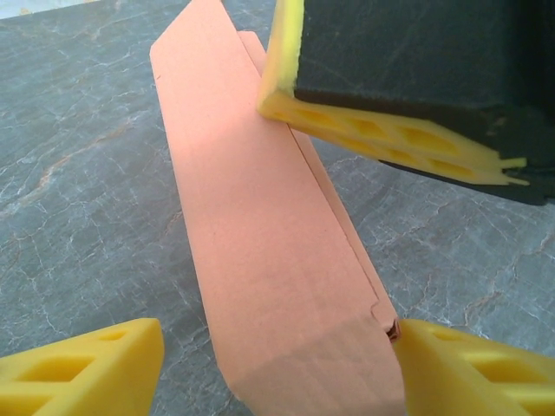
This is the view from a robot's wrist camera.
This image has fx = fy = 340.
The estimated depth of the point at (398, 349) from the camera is 92 mm.
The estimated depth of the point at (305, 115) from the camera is 75 mm.
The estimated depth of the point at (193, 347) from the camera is 177 mm.
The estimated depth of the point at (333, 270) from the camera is 85 mm.
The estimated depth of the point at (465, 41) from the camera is 42 mm.
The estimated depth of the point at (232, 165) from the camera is 104 mm.
